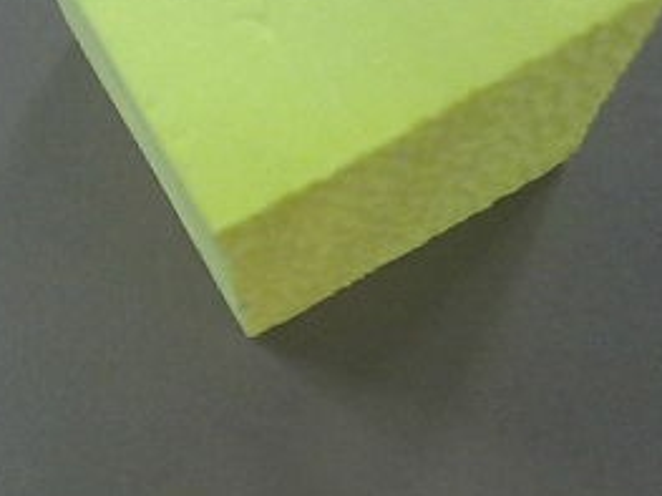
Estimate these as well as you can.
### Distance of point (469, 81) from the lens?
Its depth is about 13.6 centimetres.

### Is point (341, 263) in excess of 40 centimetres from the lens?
No

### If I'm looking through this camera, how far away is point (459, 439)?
Estimated at 18.6 centimetres.

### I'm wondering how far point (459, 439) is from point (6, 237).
It's about 8.3 centimetres.

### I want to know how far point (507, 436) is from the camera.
18.6 centimetres.

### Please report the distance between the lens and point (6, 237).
Roughly 19.6 centimetres.

